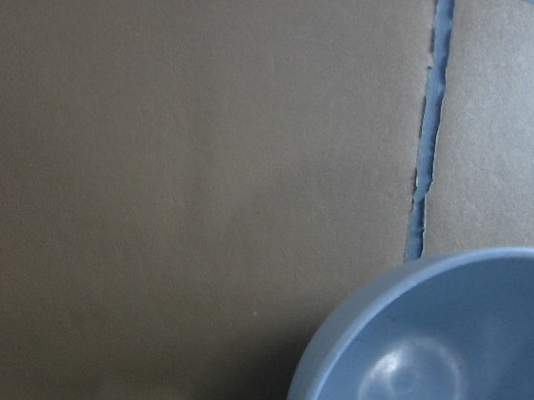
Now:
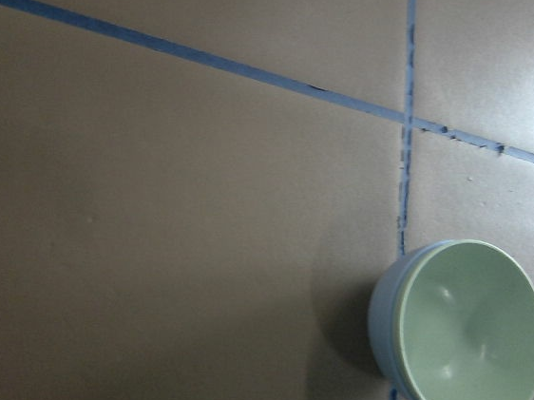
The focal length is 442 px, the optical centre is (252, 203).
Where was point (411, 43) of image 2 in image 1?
out of view
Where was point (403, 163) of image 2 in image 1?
[433, 58]
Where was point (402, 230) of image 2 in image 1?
[422, 198]
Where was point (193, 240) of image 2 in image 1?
out of view
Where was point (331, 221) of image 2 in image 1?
[257, 183]
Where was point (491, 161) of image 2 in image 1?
out of view
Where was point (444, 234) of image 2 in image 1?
[514, 204]
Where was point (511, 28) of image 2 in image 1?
out of view
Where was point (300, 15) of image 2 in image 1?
out of view
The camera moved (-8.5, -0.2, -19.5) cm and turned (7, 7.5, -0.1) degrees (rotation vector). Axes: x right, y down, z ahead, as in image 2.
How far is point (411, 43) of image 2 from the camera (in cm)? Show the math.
Match in image 1: out of view, so can't triangulate
Depth by eye ≈ 41.9 cm
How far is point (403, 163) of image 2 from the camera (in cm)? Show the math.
Match in image 1: (433, 58)
Lens distortion: small
With the camera's turn undone = (433, 58) rotated by (-7, -7.5, 0.1) degrees = (364, 121)
Disparity in y = 121 - 163 = -42 px
Pixels from centre = 121 - 203 = -82 px
Depth = (focal length · move down - pixels from centre · move ahead) / disparity = (442 · (-0.2) - (-82) · (-19.5)) / (-42) = (-88.4 - 1599) / (-42) = -1687.4 / (-42) = 40.2 cm
